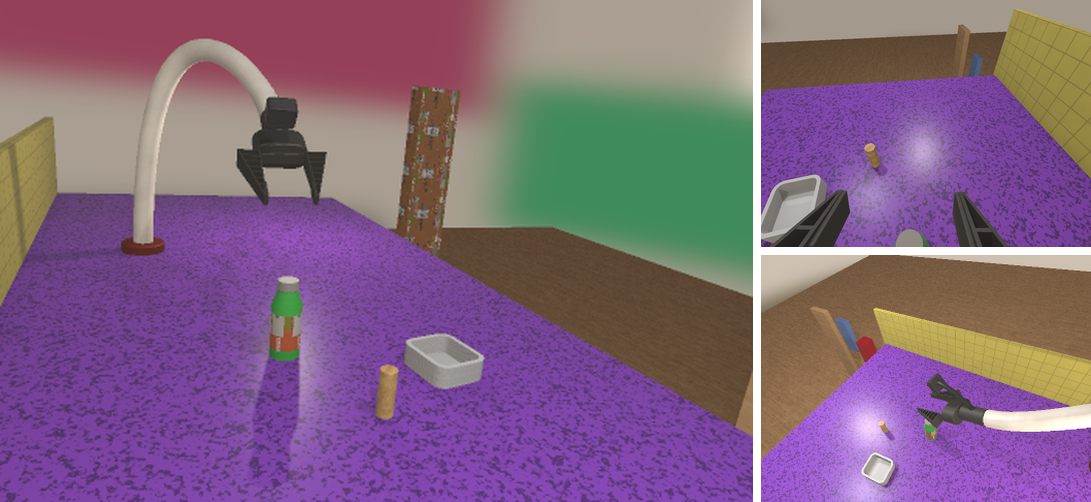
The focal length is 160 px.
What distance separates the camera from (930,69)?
282.6 cm

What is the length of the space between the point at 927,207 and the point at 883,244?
3.79 inches

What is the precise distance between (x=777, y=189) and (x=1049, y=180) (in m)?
0.551

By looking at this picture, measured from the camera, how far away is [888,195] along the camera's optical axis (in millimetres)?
327

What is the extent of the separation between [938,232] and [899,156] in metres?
0.178

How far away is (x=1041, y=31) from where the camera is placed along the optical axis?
17.94 inches

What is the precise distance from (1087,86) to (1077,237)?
291 mm

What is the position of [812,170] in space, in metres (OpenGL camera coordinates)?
(-0.263, -0.108, -0.363)

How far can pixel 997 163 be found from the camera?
1.266ft

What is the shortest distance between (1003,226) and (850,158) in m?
0.350

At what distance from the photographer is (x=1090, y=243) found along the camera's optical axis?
279mm

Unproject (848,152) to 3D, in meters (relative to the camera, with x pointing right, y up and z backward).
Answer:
(-0.195, -0.073, -0.401)

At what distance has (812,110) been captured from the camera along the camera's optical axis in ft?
1.704

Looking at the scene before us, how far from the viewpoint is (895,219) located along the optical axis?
29.5 cm

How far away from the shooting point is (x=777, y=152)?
0.397m

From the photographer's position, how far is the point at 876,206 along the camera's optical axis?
0.311 m

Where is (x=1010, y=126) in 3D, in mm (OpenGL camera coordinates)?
(243, -8, -478)
